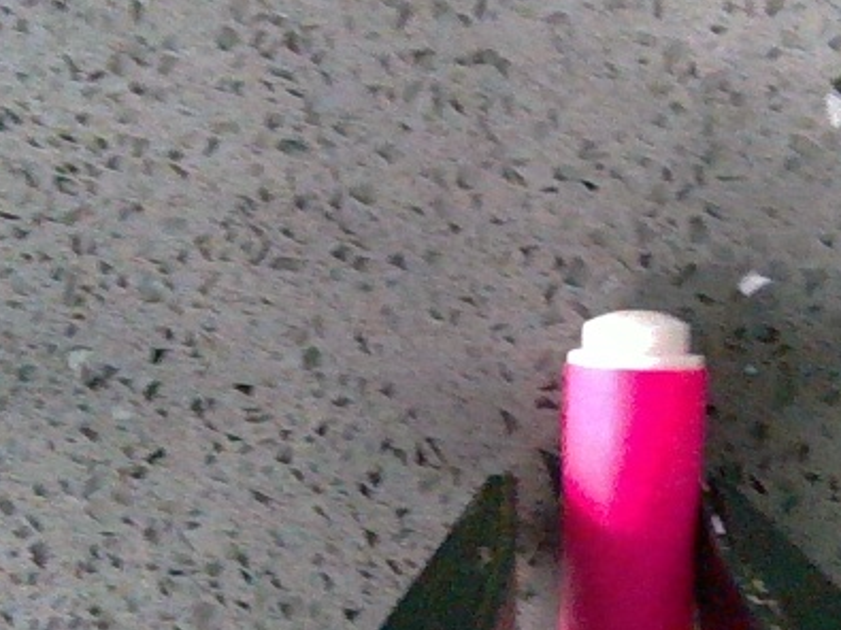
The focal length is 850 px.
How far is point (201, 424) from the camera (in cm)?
10.6
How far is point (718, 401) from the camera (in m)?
0.102
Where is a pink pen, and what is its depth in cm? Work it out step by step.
Pixel: (635, 377)
Edges: (565, 560), (693, 564)
Size in the image = √((693 - 565)² + (564 - 560)²) = 128 px
True size ≈ 1.3 cm
Depth = focal length × true size / size in the image = 850 × 1.3 / 128 = 8.6 cm
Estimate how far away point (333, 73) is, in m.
0.104
